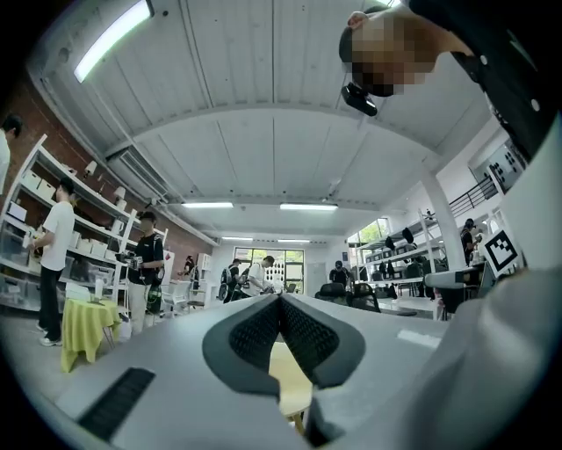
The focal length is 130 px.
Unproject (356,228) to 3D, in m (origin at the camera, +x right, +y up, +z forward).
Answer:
(2.804, -0.148, 4.531)

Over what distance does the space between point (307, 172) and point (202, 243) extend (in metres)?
5.29

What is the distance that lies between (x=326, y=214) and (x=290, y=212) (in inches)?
42.01

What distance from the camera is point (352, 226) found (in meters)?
4.48

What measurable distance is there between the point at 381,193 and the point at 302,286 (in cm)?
513.3

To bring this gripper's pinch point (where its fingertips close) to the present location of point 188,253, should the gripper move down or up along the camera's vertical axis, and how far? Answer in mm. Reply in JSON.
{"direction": "down", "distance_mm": 1020}

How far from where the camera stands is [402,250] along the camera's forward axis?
1959mm

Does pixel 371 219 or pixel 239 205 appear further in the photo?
pixel 371 219

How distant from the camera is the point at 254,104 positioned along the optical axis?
118.4 centimetres

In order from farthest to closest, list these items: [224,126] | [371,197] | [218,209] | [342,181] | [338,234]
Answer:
[338,234]
[218,209]
[371,197]
[342,181]
[224,126]

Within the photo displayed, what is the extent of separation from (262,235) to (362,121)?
4.67 meters

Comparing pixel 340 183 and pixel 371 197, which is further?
pixel 371 197

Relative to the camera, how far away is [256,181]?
2540 millimetres

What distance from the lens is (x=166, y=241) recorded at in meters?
3.28

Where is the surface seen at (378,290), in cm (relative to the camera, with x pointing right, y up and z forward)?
(220.8, -148.7, 242.5)

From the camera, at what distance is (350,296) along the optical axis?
1390 mm

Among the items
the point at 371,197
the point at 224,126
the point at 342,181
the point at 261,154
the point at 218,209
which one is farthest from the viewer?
the point at 218,209

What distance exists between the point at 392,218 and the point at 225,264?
10.08 m

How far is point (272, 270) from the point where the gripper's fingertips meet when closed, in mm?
6488

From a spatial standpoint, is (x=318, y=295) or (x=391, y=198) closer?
(x=318, y=295)

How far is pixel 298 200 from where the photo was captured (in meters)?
3.06

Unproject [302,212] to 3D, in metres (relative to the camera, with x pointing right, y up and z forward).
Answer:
(0.620, 0.359, 3.688)

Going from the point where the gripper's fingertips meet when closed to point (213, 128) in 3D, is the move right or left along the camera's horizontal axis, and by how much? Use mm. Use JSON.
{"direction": "left", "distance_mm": 921}

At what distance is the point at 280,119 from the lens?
1404mm

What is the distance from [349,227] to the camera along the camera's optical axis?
4.58m

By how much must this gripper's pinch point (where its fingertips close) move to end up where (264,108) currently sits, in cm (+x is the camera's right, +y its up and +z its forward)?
(-17.5, 129.1, 102.5)

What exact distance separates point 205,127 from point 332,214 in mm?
3522
